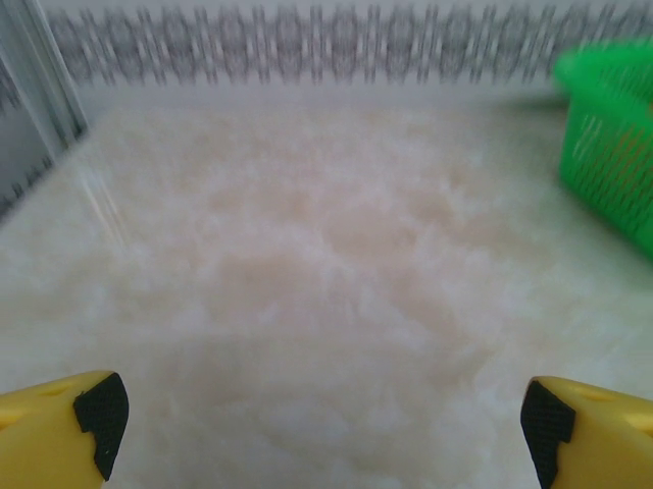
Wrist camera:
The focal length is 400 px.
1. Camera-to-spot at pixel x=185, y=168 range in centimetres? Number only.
38
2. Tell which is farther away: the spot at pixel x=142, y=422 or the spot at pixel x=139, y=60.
spot at pixel x=139, y=60
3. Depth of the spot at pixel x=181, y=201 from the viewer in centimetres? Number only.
34
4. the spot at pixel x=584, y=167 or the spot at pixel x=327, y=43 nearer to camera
spot at pixel x=584, y=167
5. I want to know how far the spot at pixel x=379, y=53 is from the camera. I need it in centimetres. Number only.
44
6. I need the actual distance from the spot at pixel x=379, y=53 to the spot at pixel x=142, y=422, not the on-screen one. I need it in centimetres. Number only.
41
